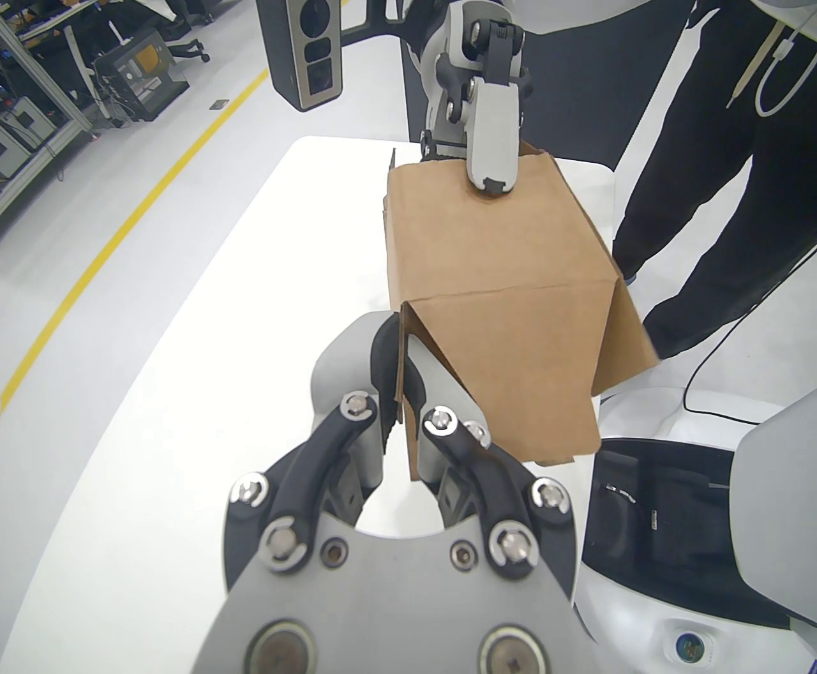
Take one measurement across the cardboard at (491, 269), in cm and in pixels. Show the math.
True span ≈ 14.8 cm
Edges: (429, 162), (597, 448)
Apparent span = √((597 − 429)² + (448 − 162)²) = 332 px
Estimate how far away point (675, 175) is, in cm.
64.3
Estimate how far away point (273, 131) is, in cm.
180.2
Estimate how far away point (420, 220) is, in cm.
13.5
